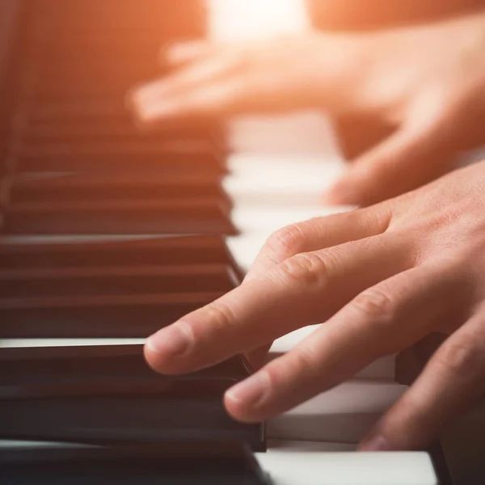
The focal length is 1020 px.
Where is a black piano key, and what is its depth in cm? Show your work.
Position in the image: (111, 187)
Edge pixels: (8, 187), (221, 187)
Span in pixels = 221 - 8 = 213 px
Actual span: about 9.8 cm
Depth = focal length * actual span / span in pixels = 1020 * 9.8 / 213 = 46.9 cm
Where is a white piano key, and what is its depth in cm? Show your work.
Position in the image: (336, 413)
Edge pixels: (267, 434), (404, 390)
Span in pixels = sqrt((404 - 267)^2 + (434 - 390)^2) = 144 px
Actual span: about 4.8 cm
Depth = focal length * actual span / span in pixels = 1020 * 4.8 / 144 = 34.0 cm
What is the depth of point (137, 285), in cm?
39.9
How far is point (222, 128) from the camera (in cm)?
54.5
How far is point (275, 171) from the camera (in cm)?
49.3
